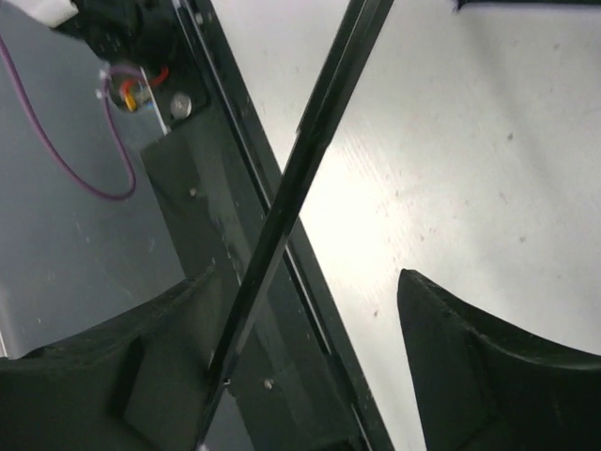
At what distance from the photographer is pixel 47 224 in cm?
61.0

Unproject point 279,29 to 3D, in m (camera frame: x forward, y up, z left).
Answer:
(0.457, 0.220, 0.023)

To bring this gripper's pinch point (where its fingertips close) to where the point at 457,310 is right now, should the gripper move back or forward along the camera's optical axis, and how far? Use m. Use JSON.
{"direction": "back", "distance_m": 0.051}

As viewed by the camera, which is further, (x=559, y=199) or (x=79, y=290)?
(x=79, y=290)

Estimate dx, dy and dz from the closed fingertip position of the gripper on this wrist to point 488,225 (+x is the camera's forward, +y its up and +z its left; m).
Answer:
(0.223, 0.018, -0.173)

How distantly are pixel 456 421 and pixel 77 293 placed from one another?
0.612m

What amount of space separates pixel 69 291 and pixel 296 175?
0.608 metres

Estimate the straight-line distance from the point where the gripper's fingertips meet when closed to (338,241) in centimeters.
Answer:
28.5

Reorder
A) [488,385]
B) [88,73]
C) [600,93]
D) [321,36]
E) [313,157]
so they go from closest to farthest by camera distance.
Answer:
1. [488,385]
2. [313,157]
3. [600,93]
4. [321,36]
5. [88,73]

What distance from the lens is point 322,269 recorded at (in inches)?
17.29

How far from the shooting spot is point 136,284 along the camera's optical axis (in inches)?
21.33

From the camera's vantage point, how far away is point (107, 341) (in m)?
0.080

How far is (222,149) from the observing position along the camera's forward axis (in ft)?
1.588

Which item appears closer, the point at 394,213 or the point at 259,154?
the point at 394,213

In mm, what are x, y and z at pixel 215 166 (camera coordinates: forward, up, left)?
(488, 70, 100)

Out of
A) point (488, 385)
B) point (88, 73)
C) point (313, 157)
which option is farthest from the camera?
point (88, 73)

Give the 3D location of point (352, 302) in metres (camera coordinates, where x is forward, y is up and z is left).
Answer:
(0.426, -0.080, -0.055)

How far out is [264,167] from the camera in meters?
0.465

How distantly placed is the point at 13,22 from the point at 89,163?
10.91 inches

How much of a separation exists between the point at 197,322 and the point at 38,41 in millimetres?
682

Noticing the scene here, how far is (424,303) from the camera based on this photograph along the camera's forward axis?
0.356 feet

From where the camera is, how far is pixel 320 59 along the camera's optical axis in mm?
437

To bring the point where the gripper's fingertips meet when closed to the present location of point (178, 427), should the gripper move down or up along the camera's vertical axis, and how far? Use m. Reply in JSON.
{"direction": "down", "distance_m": 0.032}

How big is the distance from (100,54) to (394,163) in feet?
1.093

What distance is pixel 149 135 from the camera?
52.8 centimetres

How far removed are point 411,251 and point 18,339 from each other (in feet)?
2.011
